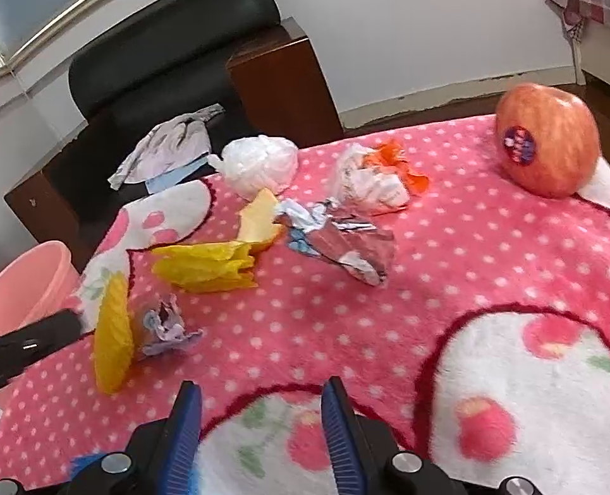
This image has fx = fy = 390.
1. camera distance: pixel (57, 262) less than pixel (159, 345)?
No
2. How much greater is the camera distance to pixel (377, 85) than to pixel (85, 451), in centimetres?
129.9 centimetres
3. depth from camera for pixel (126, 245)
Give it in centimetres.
39.4 centimetres
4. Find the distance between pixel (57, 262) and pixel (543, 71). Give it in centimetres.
189.4 centimetres
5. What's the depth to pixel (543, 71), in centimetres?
138.8 centimetres
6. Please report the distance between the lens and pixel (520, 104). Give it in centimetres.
21.9 centimetres
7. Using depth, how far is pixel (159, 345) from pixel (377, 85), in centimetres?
152.8 centimetres
